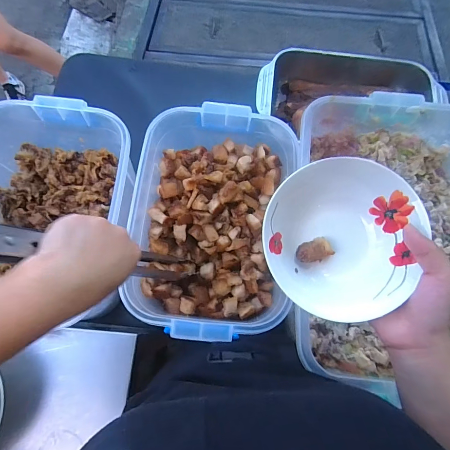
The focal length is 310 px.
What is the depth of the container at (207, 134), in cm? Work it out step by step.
Edges: (207, 102), (207, 342)
Real size ≈ 38.7 cm
Apparent size = 342 - 102 = 240 px
Distance from the camera = focal length * real size / apparent size = 310 * 38.7 / 240 = 50.0 cm
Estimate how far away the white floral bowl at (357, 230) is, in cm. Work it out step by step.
Edges: (262, 238), (431, 238)
Real size ≈ 16.5 cm
Apparent size = 431 - 262 = 169 px
Distance from the camera = focal length * real size / apparent size = 310 * 16.5 / 169 = 30.3 cm
